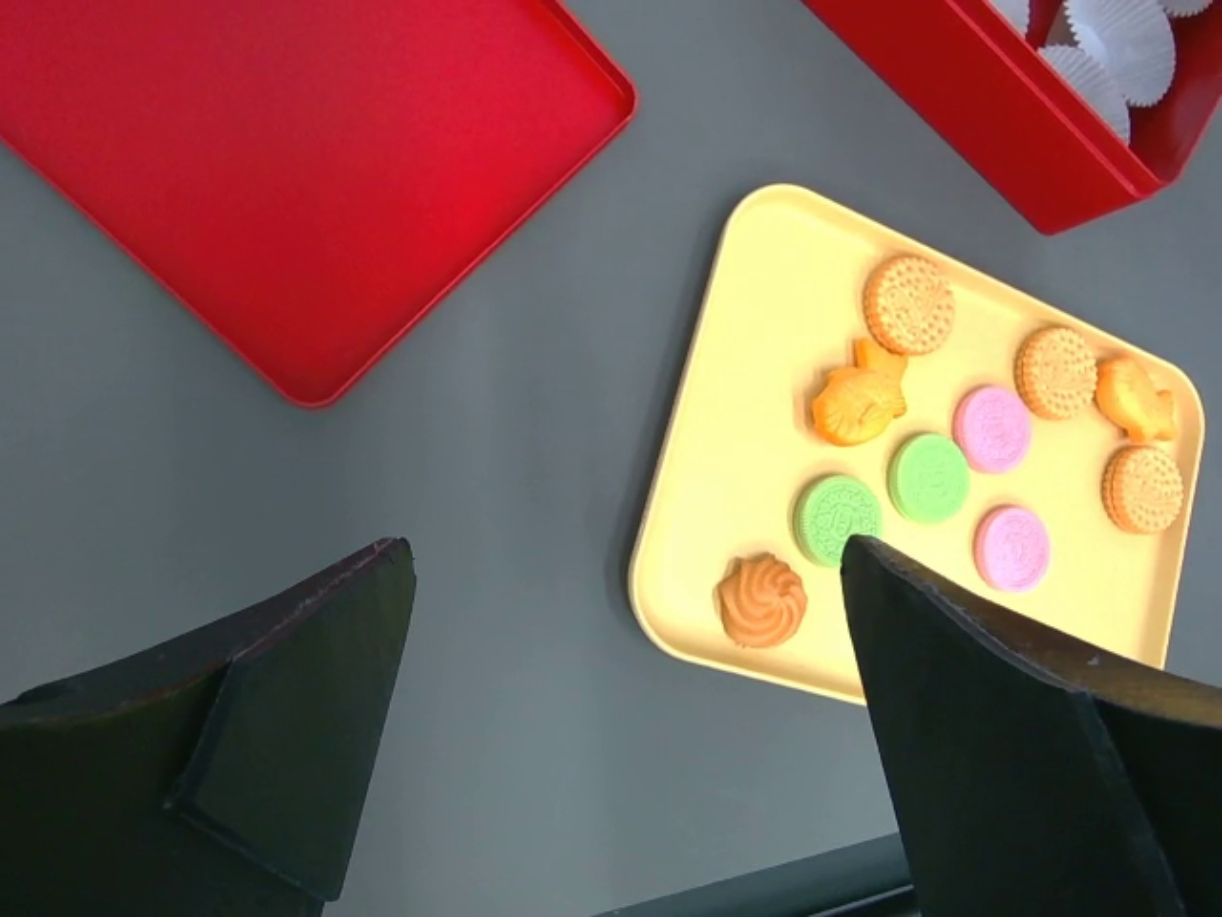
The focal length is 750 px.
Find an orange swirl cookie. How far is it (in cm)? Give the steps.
Location: (760, 597)
Edges: (754, 558), (770, 646)
Span in the image = √((770 − 754)² + (646 − 558)²) = 89 px
Real span ≈ 3.9 cm
Distance = focal length × real span ÷ span in the image = 750 × 3.9 ÷ 89 = 32.9 cm
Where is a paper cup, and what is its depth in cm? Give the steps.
Location: (1093, 71)
Edges: (1057, 46), (1129, 122)
Span in the image = √((1129 − 1057)² + (122 − 46)²) = 105 px
Real span ≈ 5.5 cm
Distance = focal length × real span ÷ span in the image = 750 × 5.5 ÷ 105 = 39.3 cm
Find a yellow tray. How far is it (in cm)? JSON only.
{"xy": [783, 319], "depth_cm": 35.0}
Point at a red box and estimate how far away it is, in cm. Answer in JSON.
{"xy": [974, 77], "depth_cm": 34.3}
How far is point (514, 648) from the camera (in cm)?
30.8
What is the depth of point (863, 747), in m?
0.360
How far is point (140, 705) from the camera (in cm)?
6.8
